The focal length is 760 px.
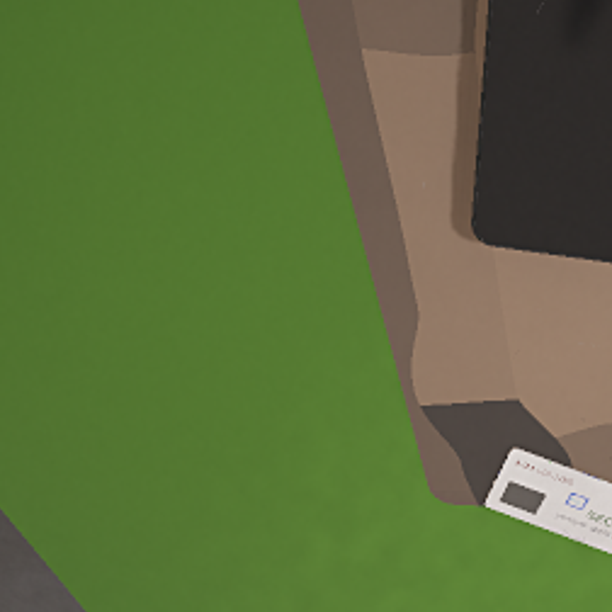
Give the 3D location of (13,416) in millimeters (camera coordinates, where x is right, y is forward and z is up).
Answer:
(-207, 566, -82)

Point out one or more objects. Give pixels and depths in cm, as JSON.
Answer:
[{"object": "phone", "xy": [593, 20], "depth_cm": 28.3}, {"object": "card", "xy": [567, 501], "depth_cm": 42.0}]

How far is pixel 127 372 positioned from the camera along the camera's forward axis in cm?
49.6

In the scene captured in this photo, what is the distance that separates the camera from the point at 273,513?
20.65 inches

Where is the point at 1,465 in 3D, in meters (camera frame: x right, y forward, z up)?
(-0.233, 0.607, -0.125)

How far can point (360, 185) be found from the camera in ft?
1.195

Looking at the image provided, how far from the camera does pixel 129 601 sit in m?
0.662

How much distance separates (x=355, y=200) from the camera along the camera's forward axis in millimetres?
369

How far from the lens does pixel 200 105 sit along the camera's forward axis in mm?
375

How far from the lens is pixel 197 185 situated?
40.0 centimetres

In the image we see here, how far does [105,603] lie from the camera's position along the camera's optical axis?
67.9cm
